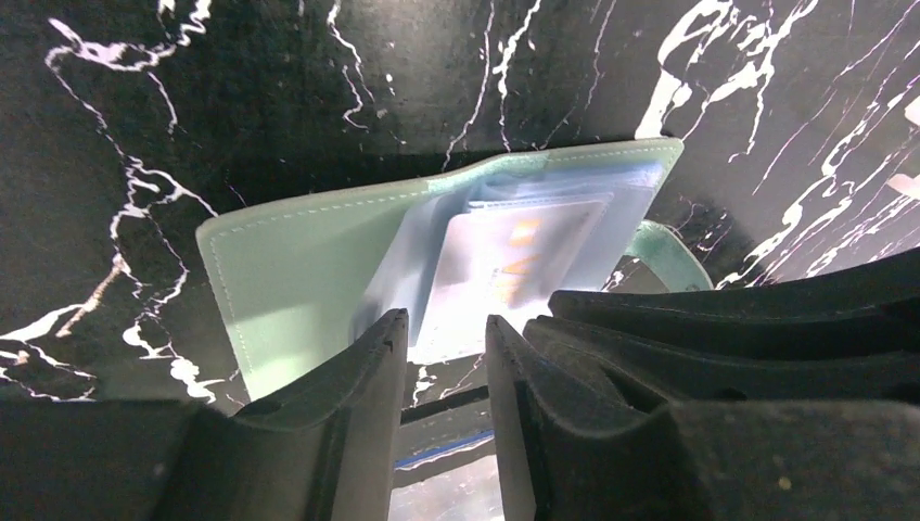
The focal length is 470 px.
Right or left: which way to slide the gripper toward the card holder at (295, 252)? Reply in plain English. In this image, the card holder at (295, 252) sits on the gripper's left.
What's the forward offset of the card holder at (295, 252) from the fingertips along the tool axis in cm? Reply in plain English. The forward offset of the card holder at (295, 252) from the gripper's fingertips along the gripper's pointing direction is 0.9 centimetres.
